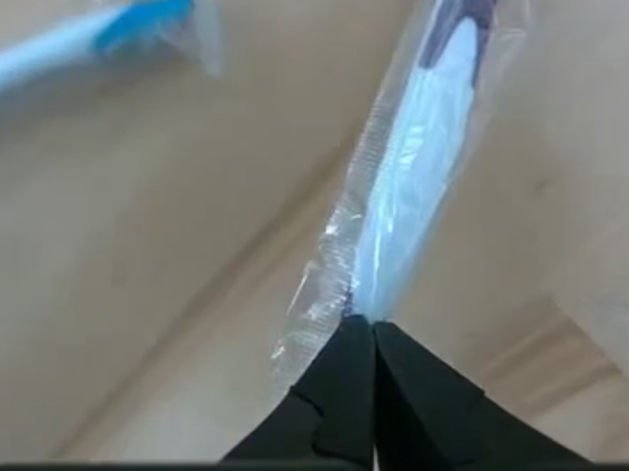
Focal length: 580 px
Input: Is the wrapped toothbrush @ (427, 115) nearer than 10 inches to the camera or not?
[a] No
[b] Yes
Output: b
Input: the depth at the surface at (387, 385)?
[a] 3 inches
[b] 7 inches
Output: a
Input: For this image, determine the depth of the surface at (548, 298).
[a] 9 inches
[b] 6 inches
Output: b
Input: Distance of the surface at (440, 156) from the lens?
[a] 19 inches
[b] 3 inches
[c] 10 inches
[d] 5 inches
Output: d
